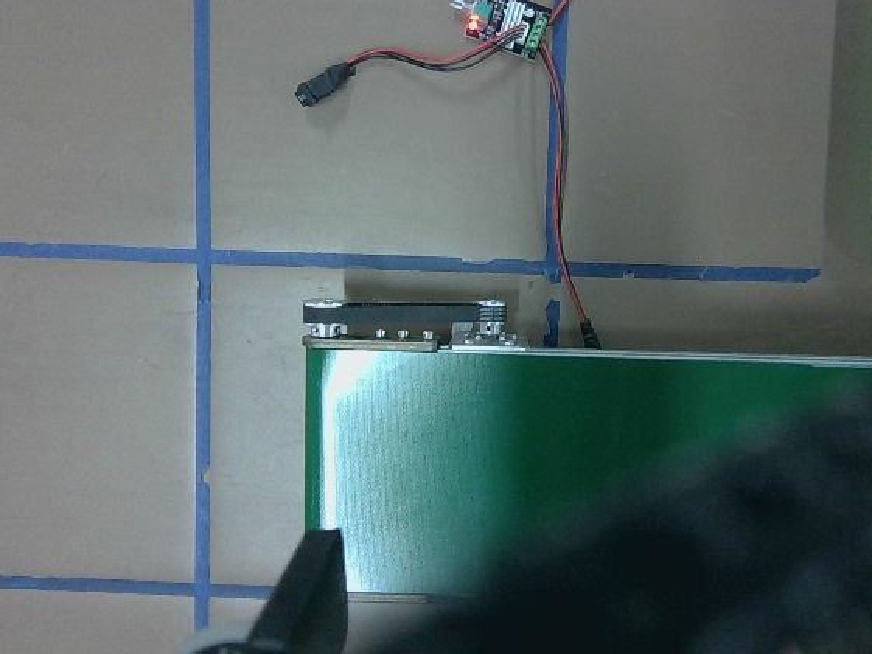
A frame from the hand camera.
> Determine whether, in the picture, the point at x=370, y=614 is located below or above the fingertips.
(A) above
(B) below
B
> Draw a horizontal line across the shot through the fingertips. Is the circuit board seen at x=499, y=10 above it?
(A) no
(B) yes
B
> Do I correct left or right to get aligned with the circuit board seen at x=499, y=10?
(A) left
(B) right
A
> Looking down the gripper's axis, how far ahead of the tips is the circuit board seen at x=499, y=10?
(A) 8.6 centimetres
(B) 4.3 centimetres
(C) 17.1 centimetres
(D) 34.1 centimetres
D
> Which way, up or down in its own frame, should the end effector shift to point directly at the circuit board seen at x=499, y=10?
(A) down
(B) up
B
